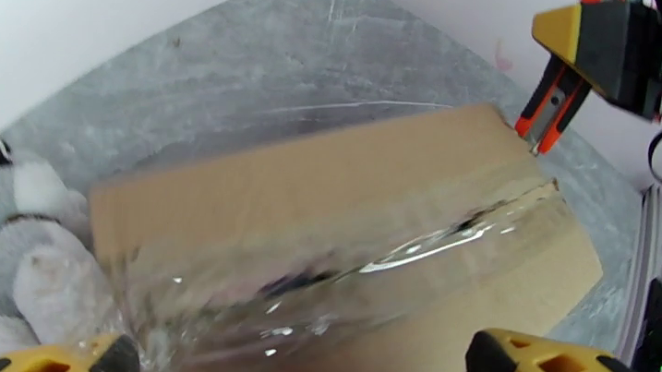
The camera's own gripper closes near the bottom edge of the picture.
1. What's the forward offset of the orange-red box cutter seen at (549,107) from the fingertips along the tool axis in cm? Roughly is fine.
Along where the gripper points, the separation between its tips and the orange-red box cutter seen at (549,107) is 14 cm.
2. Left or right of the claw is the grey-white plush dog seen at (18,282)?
In this image, the grey-white plush dog seen at (18,282) sits on the gripper's left.
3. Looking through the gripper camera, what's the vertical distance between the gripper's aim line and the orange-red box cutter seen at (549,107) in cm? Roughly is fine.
To bring the jaws onto the orange-red box cutter seen at (549,107) vertically in the wrist view, the gripper should travel 2 cm up.
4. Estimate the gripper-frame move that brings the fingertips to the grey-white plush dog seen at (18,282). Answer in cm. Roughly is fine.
In the end effector's own frame, reaching the grey-white plush dog seen at (18,282) takes a move of 17 cm left, 5 cm down and 6 cm forward.
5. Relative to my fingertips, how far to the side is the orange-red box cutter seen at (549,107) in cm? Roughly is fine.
The left/right gap between the gripper fingers and the orange-red box cutter seen at (549,107) measures 15 cm right.
